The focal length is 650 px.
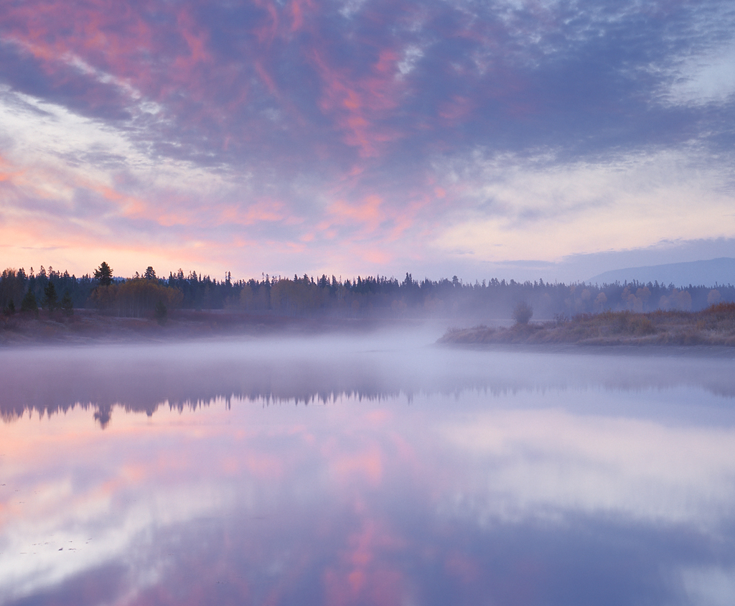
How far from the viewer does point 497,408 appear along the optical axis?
1739 cm

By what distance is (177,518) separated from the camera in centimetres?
807

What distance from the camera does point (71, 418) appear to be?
16.4 m

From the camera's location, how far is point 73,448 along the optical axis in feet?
40.9

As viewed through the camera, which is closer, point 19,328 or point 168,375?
point 168,375

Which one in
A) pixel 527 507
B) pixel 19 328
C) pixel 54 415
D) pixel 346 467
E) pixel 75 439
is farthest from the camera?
pixel 19 328

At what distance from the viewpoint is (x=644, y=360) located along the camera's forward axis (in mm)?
31686

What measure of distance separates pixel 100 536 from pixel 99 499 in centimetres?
164

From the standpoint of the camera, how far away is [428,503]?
8618mm

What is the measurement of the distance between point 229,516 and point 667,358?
29076mm

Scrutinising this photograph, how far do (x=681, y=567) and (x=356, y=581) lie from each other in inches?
122

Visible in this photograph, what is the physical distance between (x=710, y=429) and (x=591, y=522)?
6.91 m

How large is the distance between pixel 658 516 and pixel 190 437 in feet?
29.9

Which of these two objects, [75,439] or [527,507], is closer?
[527,507]

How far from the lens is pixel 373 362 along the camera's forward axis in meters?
39.9

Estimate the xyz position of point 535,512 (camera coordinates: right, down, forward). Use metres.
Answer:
(2.07, 2.55, 8.17)

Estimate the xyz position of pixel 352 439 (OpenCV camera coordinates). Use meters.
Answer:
(-0.31, 2.71, 13.28)

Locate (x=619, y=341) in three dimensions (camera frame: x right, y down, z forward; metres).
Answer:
(14.79, 2.21, 38.09)

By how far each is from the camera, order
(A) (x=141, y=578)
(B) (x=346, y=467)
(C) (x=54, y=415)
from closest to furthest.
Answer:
(A) (x=141, y=578)
(B) (x=346, y=467)
(C) (x=54, y=415)

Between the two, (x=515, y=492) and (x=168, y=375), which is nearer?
(x=515, y=492)

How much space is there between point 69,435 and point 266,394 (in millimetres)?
8215

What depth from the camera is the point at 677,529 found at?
7.47 meters

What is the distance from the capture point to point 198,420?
16.0 m
